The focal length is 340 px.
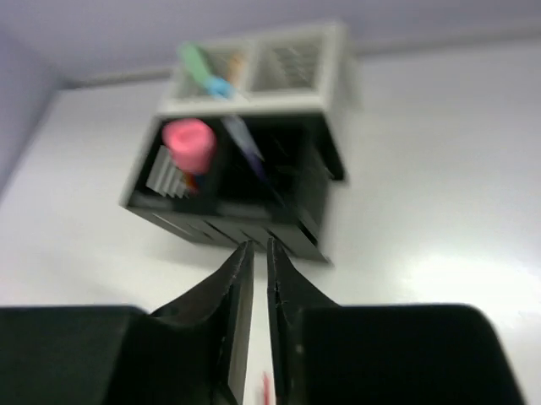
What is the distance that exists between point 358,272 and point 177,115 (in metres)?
0.24

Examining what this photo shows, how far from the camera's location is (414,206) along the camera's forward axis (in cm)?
34.6

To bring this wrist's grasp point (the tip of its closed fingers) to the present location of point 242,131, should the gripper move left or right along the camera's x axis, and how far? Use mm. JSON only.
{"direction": "left", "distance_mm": 23}

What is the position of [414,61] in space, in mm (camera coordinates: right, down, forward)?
(178, -180, 415)

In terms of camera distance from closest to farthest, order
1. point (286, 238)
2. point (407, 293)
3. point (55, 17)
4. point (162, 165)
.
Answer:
1. point (286, 238)
2. point (407, 293)
3. point (162, 165)
4. point (55, 17)

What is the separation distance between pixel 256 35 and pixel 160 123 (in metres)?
0.14

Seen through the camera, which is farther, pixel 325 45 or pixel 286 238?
pixel 325 45

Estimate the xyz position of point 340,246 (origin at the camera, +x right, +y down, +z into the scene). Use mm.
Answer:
(73, 45, 357)

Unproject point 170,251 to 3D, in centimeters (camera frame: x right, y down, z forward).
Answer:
(-13.2, 6.0, 43.2)

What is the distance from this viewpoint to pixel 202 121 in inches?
12.80

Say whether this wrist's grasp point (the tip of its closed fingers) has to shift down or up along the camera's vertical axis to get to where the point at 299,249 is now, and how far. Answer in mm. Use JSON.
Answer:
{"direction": "down", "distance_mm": 25}

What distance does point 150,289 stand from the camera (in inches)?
16.57

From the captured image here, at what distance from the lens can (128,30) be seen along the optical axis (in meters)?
0.57

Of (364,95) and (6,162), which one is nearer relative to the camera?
(364,95)

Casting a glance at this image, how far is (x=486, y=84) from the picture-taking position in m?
0.37

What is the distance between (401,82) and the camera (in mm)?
409

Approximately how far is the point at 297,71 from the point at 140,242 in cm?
30.1

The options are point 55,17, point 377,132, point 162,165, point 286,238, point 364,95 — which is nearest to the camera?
point 286,238

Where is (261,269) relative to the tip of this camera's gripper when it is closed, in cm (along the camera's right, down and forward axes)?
(-0.7, 5.4, 22.8)

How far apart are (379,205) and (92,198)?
1.418ft

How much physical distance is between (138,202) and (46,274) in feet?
1.00

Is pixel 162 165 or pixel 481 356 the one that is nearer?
pixel 481 356

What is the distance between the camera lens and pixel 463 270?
308 mm

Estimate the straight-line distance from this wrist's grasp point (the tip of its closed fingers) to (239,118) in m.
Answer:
0.19

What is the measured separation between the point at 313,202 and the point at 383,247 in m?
0.09

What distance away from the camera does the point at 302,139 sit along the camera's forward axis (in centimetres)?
30.0

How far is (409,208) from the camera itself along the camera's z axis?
0.35 m
